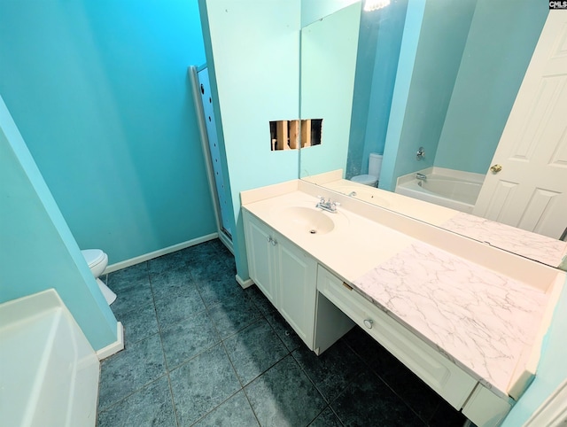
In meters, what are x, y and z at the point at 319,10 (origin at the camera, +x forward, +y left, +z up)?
(1.26, -0.21, 1.19)

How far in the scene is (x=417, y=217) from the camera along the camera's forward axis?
1045mm

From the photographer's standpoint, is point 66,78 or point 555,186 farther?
point 66,78

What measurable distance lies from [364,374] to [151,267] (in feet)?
6.49

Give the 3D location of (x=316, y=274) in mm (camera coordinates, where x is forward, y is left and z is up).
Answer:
(987, -153, -279)

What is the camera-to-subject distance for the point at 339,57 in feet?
4.39

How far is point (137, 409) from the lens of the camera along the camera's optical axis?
1.08 m

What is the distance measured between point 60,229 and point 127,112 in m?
1.14

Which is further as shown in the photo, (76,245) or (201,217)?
(201,217)

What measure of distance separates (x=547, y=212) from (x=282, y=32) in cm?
150

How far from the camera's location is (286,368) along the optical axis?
124 centimetres

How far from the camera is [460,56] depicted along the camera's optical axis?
793mm

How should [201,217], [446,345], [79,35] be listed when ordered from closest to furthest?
[446,345], [79,35], [201,217]

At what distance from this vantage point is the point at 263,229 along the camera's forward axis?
133cm

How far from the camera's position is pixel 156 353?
4.40 ft

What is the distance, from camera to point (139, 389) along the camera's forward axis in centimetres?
116

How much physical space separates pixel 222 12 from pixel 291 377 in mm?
1955

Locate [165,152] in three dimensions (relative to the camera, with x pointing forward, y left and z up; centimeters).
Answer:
(198, 109, 56)

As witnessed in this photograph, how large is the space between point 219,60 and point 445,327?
1.49 meters

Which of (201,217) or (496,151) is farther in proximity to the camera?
(201,217)

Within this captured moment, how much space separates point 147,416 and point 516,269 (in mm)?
1738

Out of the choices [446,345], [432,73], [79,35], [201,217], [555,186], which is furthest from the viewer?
[201,217]

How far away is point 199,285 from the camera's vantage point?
6.08 ft
